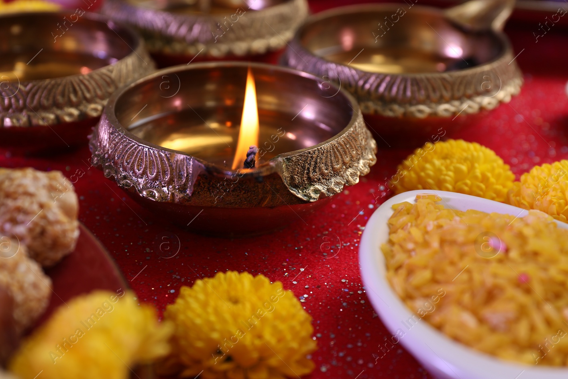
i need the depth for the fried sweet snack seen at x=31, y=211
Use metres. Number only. 0.202
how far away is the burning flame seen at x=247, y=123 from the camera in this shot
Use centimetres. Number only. 25.3
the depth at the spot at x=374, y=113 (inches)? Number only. 11.1
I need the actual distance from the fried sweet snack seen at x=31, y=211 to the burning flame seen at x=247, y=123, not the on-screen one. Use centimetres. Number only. 7.5
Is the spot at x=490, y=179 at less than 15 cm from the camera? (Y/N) N.
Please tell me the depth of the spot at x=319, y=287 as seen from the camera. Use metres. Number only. 0.237
